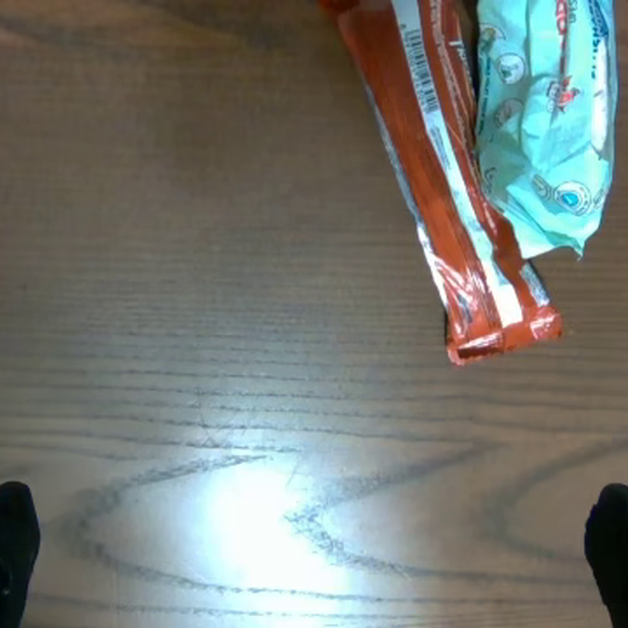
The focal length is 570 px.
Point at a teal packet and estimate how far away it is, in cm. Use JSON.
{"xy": [546, 37], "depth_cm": 20.4}
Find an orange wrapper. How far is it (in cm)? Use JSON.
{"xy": [403, 37], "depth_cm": 21.4}
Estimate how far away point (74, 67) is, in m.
0.226
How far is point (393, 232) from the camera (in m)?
0.255
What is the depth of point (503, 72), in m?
0.215
